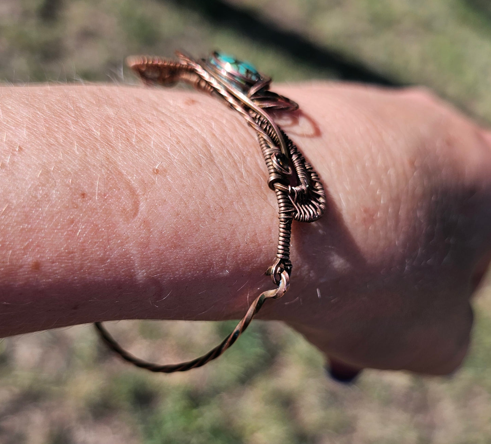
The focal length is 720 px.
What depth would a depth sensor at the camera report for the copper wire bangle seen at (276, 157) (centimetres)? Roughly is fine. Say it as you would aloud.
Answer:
fourteen centimetres
